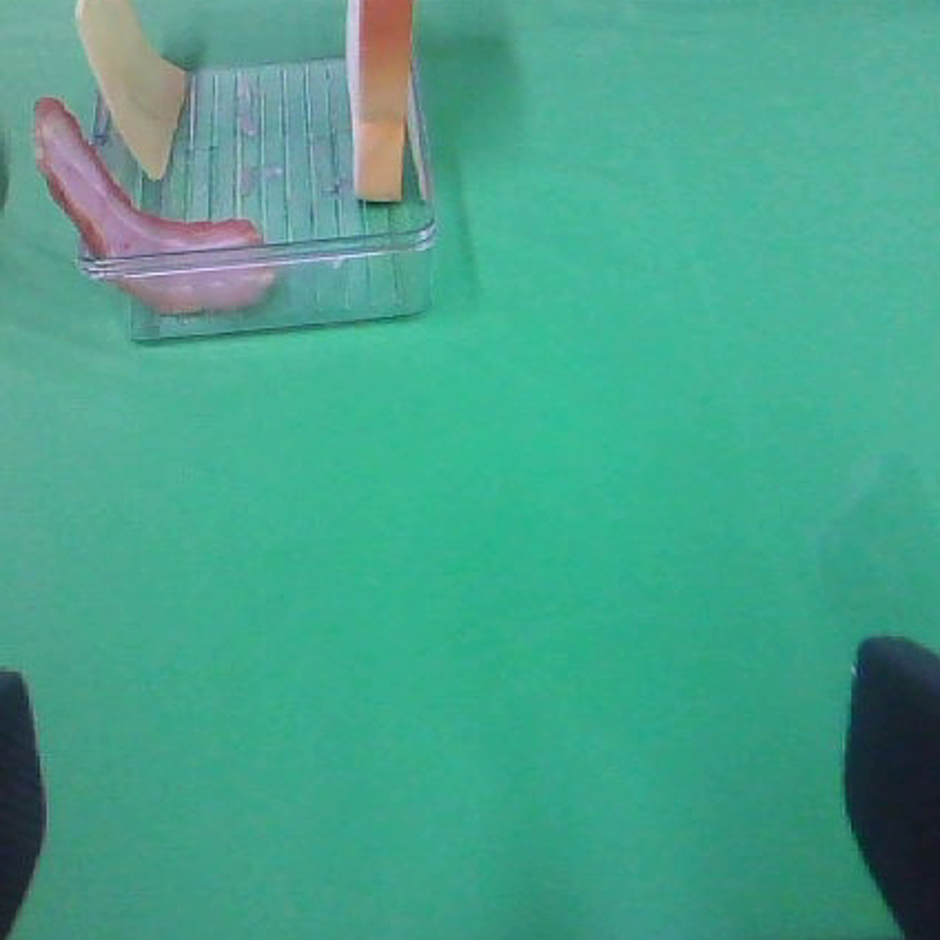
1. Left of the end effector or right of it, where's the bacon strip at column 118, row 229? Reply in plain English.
My answer: left.
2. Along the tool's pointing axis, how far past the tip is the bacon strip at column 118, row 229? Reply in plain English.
Something like 324 millimeters.
